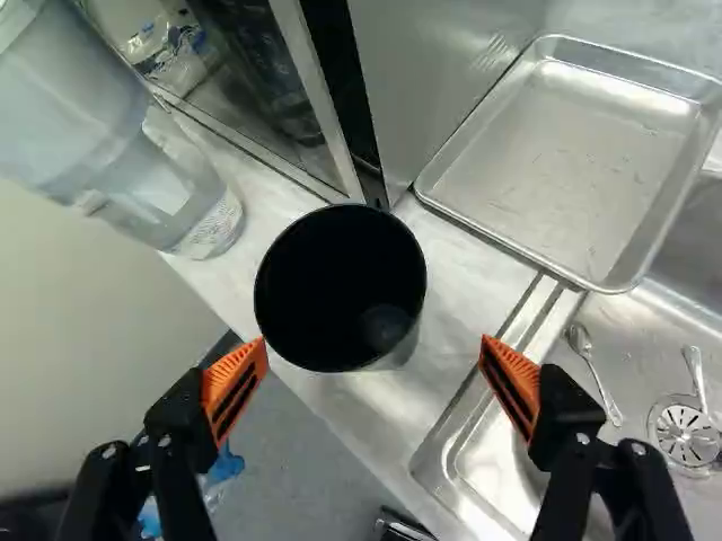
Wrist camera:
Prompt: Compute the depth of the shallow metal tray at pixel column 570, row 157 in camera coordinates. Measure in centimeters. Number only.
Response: 31.6

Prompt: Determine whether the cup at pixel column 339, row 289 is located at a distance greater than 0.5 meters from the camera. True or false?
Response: False.

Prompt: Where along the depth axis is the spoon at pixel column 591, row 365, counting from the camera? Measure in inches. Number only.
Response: 16.5

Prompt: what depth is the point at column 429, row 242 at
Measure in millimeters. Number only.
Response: 311

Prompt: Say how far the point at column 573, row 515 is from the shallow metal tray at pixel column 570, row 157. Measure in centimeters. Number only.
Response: 36.5

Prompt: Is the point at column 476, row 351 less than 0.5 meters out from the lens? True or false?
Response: True.

